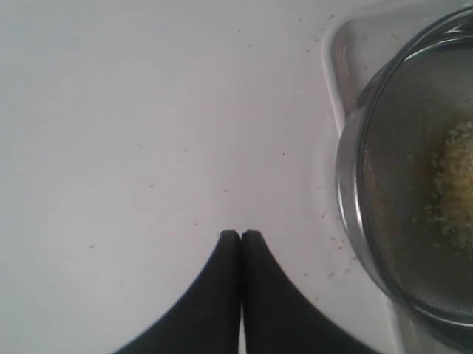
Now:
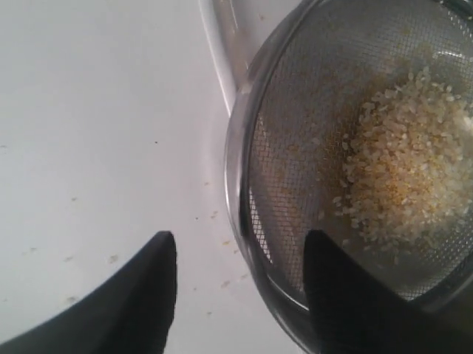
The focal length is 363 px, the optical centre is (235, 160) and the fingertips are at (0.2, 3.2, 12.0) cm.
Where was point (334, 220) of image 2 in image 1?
[426, 225]
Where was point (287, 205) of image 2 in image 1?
[383, 211]
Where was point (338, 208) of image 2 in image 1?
[430, 215]
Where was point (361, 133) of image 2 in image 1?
[447, 153]
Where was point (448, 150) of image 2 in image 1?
out of view
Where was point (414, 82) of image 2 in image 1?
out of view
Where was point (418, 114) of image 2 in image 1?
out of view
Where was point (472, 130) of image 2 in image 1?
out of view
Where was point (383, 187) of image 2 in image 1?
[469, 199]
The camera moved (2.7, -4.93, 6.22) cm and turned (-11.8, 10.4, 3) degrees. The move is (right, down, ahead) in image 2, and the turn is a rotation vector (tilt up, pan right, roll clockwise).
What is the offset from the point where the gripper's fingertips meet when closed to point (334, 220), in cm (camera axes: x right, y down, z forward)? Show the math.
Same point in image 1: (426, 225)
Lens distortion: small
Without the rotation = (426, 225) rotated by (11.8, -10.4, -3) degrees = (348, 140)
Shift in y = 140 − 220 = -80 px
Pixels from centre = 140 − 160 = -20 px
Depth = (focal length × move down − pixels from centre × move ahead) ÷ shift = (363 × (-4.93) − (-20) × 6.22) ÷ (-80) = (-1789.59 − (-124.4)) ÷ (-80) = -1665.19 ÷ (-80) = 20.8 cm
Right of the camera = (x − centre x) × depth ÷ focal length = (334 − 235) × 20.8 ÷ 363 = 5.7 cm
Down from the camera = (y − centre y) × depth ÷ focal length = (220 − 160) × 20.8 ÷ 363 = 3.4 cm
From the fingertips = (right, down, depth) − fingertips = (5.7, 3.4, 20.8) − (0.2, 3.2, 12.0) = (5.5, 0.2, 8.8) cm
Between the fingers? no
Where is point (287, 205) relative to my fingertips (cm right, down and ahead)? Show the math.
Same point in image 1: (383, 211)
Lens distortion: small
Without the rotation = (383, 211) rotated by (11.8, -10.4, -3) degrees = (310, 129)
Shift in y = 129 − 205 = -76 px
Pixels from centre = 129 − 160 = -31 px
Depth = (focal length × move down − pixels from centre × move ahead) ÷ shift = (363 × (-4.93) − (-31) × 6.22) ÷ (-76) = (-1789.59 − (-192.82)) ÷ (-76) = -1596.77 ÷ (-76) = 21.0 cm
Right of the camera = (x − centre x) × depth ÷ focal length = (287 − 235) × 21.0 ÷ 363 = 3.0 cm
Down from the camera = (y − centre y) × depth ÷ focal length = (205 − 160) × 21.0 ÷ 363 = 2.6 cm
From the fingertips = (right, down, depth) − fingertips = (3.0, 2.6, 21.0) − (0.2, 3.2, 12.0) = (2.8, -0.6, 9.0) cm
Between the fingers? no
